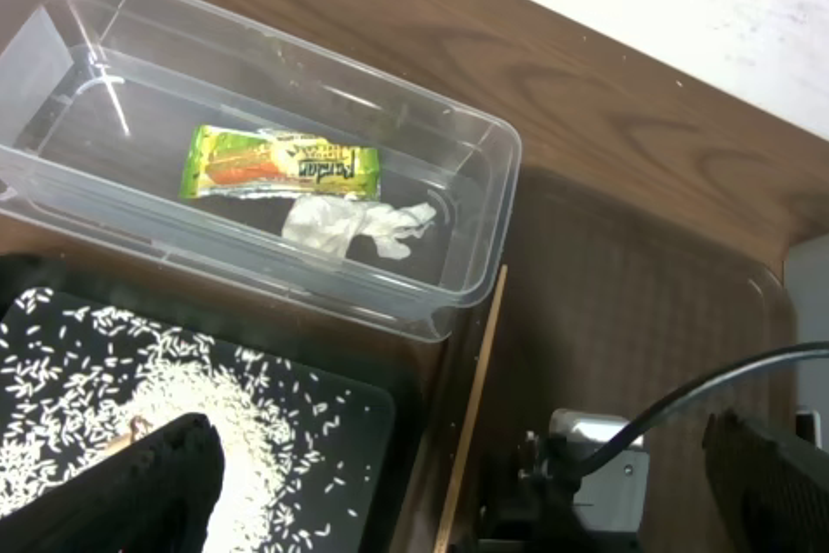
the snack wrapper span: 132 mm
